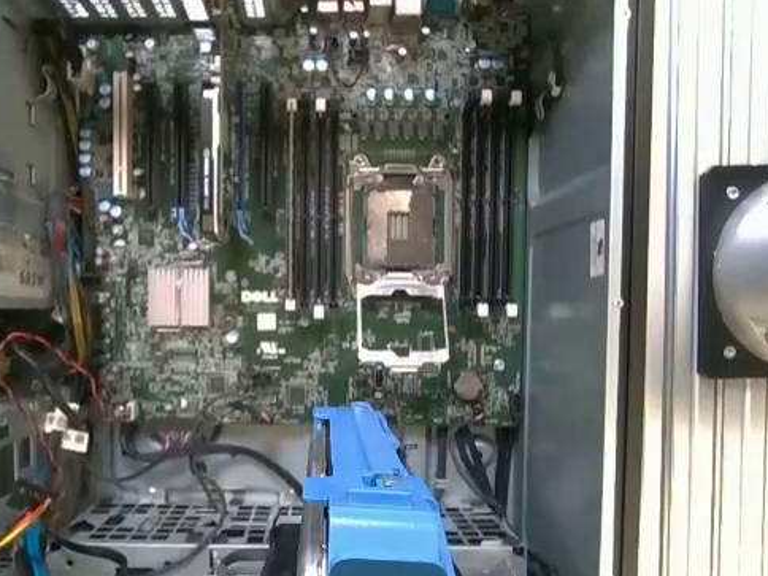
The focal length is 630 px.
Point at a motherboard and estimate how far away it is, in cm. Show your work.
Location: (307, 183)
Endpoints: (90, 202), (523, 206)
Apparent size = sqrt((523 - 90)^2 + (206 - 202)^2) = 433 px
Physical size ≈ 31.4 cm
Depth = focal length * physical size / apparent size = 630 * 31.4 / 433 = 45.7 cm
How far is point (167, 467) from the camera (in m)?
0.48
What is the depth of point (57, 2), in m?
0.42
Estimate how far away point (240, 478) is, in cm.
47.8
